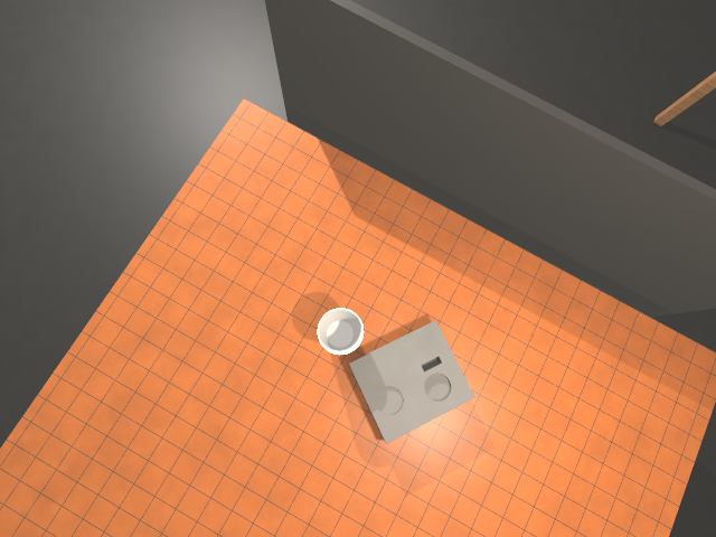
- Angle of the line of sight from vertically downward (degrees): 12
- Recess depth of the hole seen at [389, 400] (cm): 0.4
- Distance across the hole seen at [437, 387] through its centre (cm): 5.3
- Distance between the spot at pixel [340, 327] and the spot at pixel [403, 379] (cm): 16.6
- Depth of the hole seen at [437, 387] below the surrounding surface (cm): 0.9
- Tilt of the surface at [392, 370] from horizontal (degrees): 0
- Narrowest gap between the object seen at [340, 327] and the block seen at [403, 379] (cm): 2.4
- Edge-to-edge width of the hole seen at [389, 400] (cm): 5.5
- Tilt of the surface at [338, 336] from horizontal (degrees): 0
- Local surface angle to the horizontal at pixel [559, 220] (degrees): 90
